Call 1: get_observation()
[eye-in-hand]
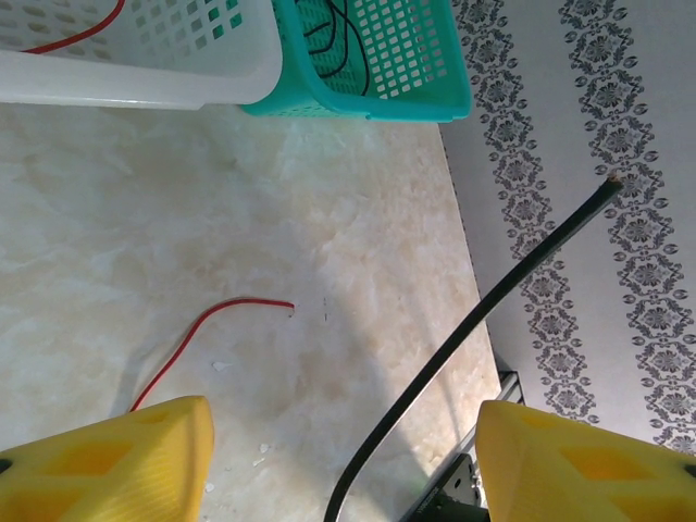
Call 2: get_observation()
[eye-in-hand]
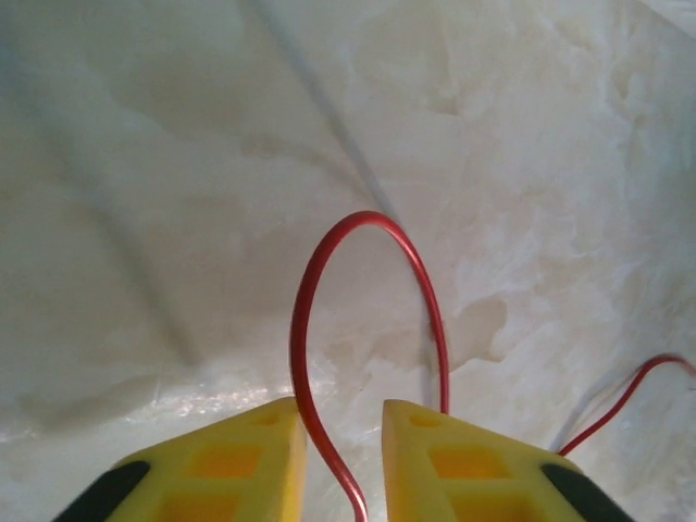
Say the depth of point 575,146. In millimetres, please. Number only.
154
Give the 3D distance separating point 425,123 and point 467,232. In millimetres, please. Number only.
38
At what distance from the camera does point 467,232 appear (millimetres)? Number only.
137
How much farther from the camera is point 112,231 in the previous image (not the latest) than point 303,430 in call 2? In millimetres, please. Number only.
173
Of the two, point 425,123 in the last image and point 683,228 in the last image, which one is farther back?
point 683,228 in the last image
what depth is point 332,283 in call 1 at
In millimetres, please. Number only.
399
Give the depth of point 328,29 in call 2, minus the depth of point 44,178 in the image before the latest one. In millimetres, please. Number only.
-138
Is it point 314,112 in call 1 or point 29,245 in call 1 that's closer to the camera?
point 29,245 in call 1
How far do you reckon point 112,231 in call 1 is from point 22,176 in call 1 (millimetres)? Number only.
53
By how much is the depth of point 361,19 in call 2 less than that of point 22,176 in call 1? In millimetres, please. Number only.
127
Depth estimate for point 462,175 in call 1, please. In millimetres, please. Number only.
684
